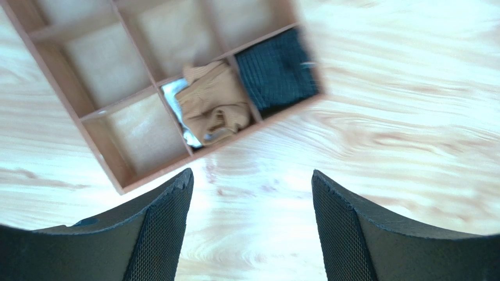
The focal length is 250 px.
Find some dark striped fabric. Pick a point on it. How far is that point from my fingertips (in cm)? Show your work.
Where the fingertips would meet: at (252, 175), depth ≈ 14.9 cm
Dark striped fabric: at (273, 61), depth ≈ 27.5 cm
Ahead = object depth - fingertip depth = 27.5 - 14.9 = 12.6 cm
Right of the fingertips ≈ 2.2 cm
Down from the fingertips ≈ -10.7 cm
Total distance = √(ahead² + right² + down²) = √(12.6² + 2.2² + (-10.7)²) = 16.7 cm
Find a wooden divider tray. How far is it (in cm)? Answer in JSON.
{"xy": [111, 47], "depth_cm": 28.6}
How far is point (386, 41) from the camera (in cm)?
34.9
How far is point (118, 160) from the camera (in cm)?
29.3
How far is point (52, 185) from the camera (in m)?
0.303
